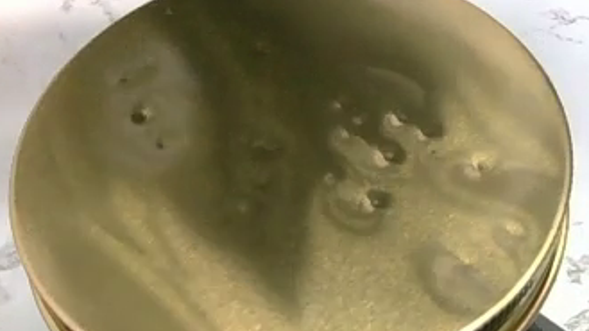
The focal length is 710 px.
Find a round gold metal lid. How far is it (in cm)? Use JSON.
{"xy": [290, 181], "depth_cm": 9.7}
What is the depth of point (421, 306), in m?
0.09
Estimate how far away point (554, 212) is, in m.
0.09
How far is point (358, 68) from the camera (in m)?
0.11
